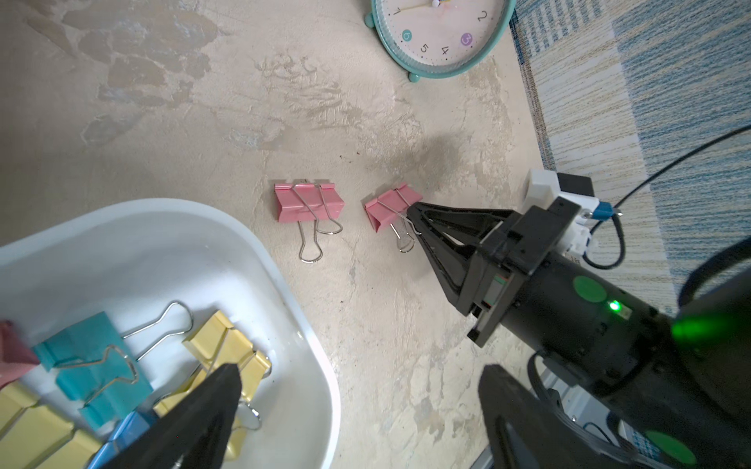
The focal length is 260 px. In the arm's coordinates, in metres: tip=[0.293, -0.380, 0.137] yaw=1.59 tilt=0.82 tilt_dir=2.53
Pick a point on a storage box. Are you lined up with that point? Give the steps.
Storage box: pixel (300, 325)
Where the gripper would land if it went straight down: (307, 343)
Offset right in the image ≈ -0.005 m
Offset up in the image ≈ 0.009 m
Image right, in the arm's axes = (cos(yaw), sin(yaw)) = (cos(1.59), sin(1.59)) = (-0.019, 1.000)
Image up, in the arm's axes = (-sin(yaw), cos(yaw)) = (-1.000, -0.019)
Move = offset right × image right + offset up × image up = -0.005 × (-0.019, 1.000) + 0.009 × (-1.000, -0.019) = (-0.009, -0.005) m
Target = tip + move = (0.293, -0.380) + (-0.009, -0.005) = (0.284, -0.385) m
Length of the move = √((-0.009)² + (-0.005)²) = 0.010 m
Lined up (within 0.02 m)? 0.010 < 0.02, so yes
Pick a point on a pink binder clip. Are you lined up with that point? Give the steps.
Pink binder clip: pixel (386, 204)
Where the gripper would land if it went straight down: (307, 343)
Offset right in the image ≈ 0.092 m
Offset up in the image ≈ 0.095 m
Image right, in the arm's axes = (cos(yaw), sin(yaw)) = (cos(1.59), sin(1.59)) = (-0.019, 1.000)
Image up, in the arm's axes = (-sin(yaw), cos(yaw)) = (-1.000, -0.019)
Move = offset right × image right + offset up × image up = 0.092 × (-0.019, 1.000) + 0.095 × (-1.000, -0.019) = (-0.097, 0.090) m
Target = tip + move = (0.293, -0.380) + (-0.097, 0.090) = (0.196, -0.290) m
Length of the move = √((-0.097)² + 0.090²) = 0.132 m
Lined up (within 0.02 m)? 0.132 ≥ 0.02, so no
